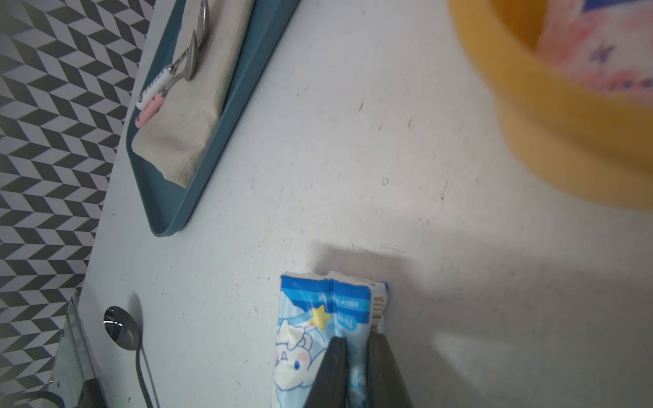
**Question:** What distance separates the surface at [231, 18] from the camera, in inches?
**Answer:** 8.0 inches

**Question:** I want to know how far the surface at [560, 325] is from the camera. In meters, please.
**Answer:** 0.078 meters

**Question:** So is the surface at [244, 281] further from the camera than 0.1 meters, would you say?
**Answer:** yes

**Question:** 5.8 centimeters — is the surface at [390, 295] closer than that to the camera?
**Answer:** no

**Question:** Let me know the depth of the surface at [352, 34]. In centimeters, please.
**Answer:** 14.5 centimeters

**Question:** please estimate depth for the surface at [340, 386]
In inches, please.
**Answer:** 2.7 inches

